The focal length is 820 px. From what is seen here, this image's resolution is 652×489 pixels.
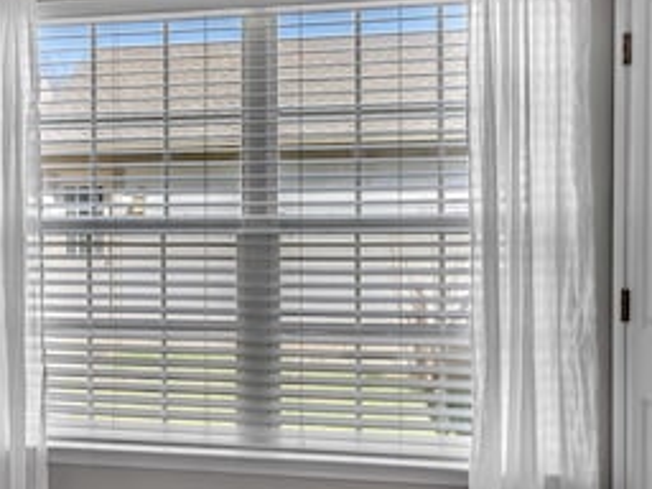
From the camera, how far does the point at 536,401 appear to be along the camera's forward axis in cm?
248

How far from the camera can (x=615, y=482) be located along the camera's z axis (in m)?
2.55

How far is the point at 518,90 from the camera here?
97.0 inches

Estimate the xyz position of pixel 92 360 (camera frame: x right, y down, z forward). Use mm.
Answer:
(-795, 393, 2690)

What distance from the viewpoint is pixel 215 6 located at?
103 inches

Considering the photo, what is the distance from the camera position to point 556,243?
248cm

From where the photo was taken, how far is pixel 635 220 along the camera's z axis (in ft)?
7.88

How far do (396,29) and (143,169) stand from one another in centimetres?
93

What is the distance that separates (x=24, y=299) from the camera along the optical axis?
2.56 metres

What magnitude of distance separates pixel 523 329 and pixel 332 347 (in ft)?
1.91

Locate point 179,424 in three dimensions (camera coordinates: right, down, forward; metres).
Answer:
(-0.49, 0.60, 2.68)

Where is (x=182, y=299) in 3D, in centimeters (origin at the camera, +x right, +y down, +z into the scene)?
(-48, 18, 267)

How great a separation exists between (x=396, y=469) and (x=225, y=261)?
849mm

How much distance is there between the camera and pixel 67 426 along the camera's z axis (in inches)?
106

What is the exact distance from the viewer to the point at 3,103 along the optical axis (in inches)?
99.9

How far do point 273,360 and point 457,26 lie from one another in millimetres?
1199

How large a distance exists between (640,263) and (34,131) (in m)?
1.87

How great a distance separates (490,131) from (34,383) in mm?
1634
